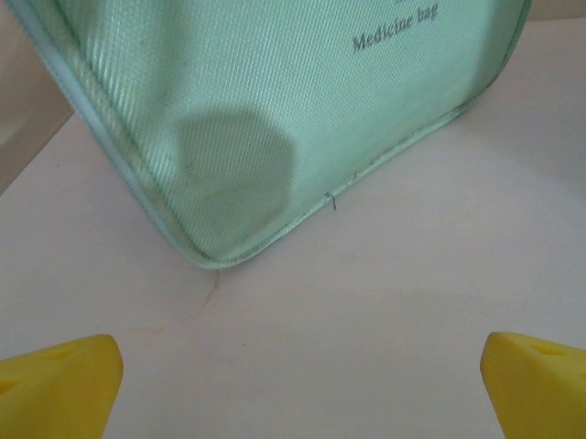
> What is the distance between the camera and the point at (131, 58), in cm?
Roughly 10.0 cm.
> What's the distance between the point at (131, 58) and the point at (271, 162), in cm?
Around 7.0 cm, point to point.
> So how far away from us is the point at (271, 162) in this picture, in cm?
Approximately 15.7 cm.
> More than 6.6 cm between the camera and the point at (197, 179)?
yes
